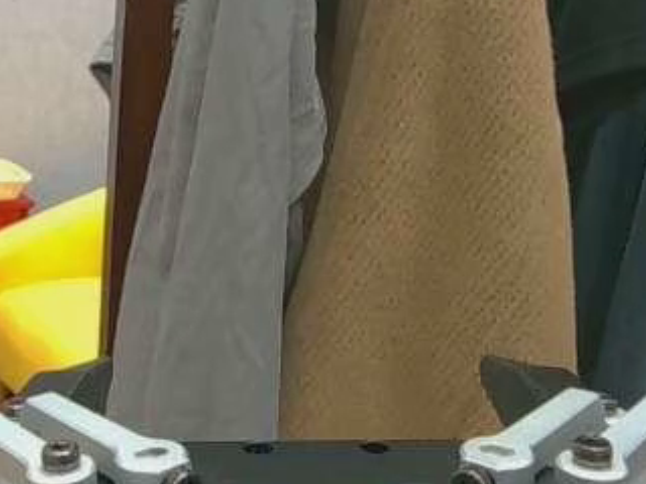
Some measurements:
Need depth of the tan coat near column 424, row 99 from the camera. Answer in inches.
Answer:
14.8
At what distance from the camera does the point at column 217, row 184 appear? Answer in inches.
Answer:
13.5
What depth does the camera see the point at column 75, row 91 at? Answer in inches.
Answer:
82.9
Which is closer to the camera if you compare the point at column 475, row 190 and the point at column 53, row 194?
Answer:
point at column 475, row 190
Please determine how far apart the tan coat near column 424, row 99 and the point at column 257, row 158 are. Answer in inches.
Answer:
3.4
